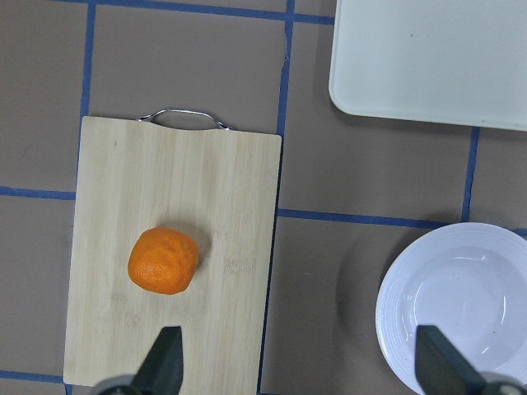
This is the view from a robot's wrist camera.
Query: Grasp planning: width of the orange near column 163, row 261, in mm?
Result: Roughly 72 mm
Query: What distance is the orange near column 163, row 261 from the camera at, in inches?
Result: Roughly 16.0 in
